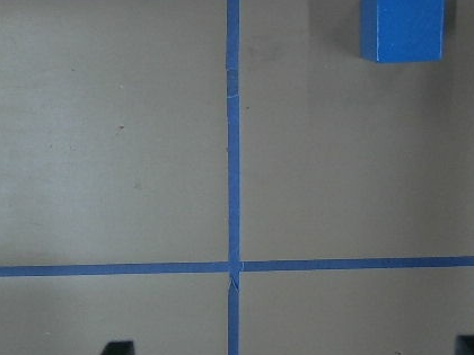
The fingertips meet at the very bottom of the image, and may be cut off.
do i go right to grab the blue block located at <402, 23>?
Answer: Yes
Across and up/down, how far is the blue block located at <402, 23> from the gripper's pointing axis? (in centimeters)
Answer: You'd move 9.6cm to the right and 13.3cm up.
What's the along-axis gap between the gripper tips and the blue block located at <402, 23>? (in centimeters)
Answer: About 23.6cm along the axis.
